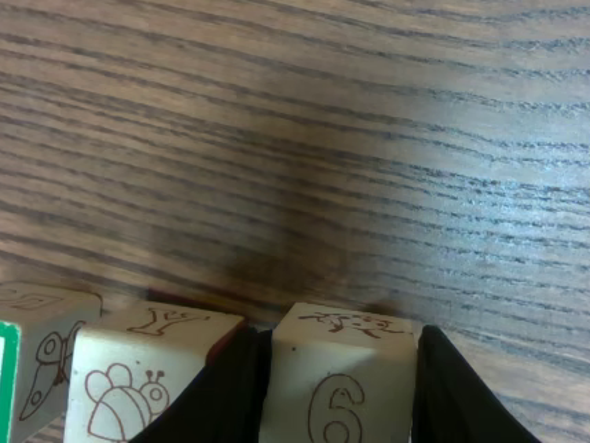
- If you reflected this image in a mirror held along its bottom edge, would the reflection show the butterfly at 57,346 to the right or left of the bee cube at 344,351?
= left
- In a left-right mirrored copy of the photo, which side of the butterfly is the bee cube at 344,351 on, left or right?
= left
- Taking max over x of the image's centre point and the bee drawing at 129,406, which would be picked, the centre or the object?
= the centre
